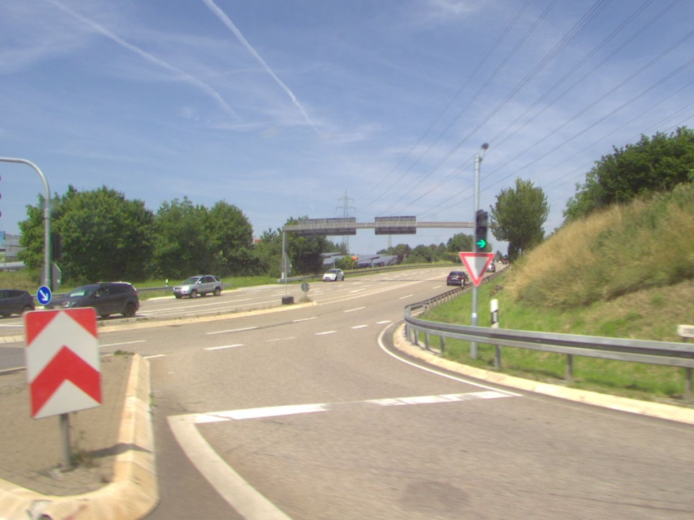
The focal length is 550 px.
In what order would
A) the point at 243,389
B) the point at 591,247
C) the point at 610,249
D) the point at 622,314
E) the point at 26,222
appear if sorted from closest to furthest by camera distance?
the point at 243,389
the point at 622,314
the point at 610,249
the point at 591,247
the point at 26,222

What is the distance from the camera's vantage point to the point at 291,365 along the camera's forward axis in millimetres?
11836

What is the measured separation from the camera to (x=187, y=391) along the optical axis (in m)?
8.56

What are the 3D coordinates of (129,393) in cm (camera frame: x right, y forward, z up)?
(-293, 768, -174)

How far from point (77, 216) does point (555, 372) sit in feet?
171

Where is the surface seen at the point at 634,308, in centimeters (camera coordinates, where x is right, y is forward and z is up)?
(649, 1200, -106)

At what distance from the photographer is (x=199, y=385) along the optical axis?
9.22 meters

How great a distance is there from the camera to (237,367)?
452 inches

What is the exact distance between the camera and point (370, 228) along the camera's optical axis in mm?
64581

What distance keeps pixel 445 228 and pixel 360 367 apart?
5117 centimetres

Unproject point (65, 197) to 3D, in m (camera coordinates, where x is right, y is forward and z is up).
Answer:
(-28.29, 58.58, 5.95)

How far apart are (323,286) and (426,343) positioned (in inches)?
1736

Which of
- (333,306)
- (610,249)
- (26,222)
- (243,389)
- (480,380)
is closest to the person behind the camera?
(243,389)

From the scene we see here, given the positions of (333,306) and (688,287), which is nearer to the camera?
(688,287)

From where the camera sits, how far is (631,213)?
2067 cm

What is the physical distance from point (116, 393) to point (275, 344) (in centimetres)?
915

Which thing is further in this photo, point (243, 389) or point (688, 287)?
point (688, 287)

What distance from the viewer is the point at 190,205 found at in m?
62.2

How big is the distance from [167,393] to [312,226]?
194 feet

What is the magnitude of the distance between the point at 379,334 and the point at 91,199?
4186 cm

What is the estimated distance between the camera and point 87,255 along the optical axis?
175 feet

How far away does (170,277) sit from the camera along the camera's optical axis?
60.5m

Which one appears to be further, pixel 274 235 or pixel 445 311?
pixel 274 235
